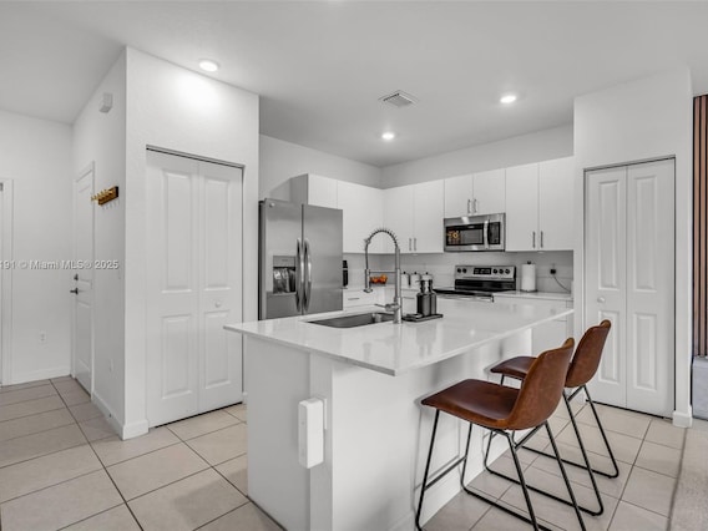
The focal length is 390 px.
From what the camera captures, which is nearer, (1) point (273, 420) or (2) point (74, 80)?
(1) point (273, 420)

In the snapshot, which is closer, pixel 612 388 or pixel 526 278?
pixel 612 388

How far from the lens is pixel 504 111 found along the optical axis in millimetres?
3771

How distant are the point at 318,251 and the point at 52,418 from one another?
252 cm

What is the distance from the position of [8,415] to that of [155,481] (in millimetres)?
1886

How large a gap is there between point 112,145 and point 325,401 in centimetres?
264

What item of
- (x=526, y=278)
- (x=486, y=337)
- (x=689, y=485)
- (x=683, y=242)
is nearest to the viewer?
(x=486, y=337)

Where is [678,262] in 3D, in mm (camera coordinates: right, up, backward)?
(2473, 23, -2912)

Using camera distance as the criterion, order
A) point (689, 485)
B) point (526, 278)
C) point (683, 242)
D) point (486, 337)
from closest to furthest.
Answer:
point (486, 337)
point (689, 485)
point (683, 242)
point (526, 278)

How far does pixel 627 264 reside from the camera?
316 cm

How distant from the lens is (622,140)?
3.13 m

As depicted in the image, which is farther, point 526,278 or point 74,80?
point 526,278

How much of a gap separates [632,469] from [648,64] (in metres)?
2.80

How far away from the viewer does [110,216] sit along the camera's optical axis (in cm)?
295

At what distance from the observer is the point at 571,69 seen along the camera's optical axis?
2932 mm

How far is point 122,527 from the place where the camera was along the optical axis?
5.82ft

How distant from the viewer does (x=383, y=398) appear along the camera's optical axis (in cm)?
164

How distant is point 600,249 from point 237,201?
3.13 metres

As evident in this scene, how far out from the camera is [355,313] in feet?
7.71

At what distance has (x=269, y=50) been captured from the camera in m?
2.69

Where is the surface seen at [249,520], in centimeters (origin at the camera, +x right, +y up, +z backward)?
(-49, -120, -181)

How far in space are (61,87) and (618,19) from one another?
4205 millimetres

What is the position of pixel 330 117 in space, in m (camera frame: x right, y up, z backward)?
(-0.24, 1.51, -3.95)
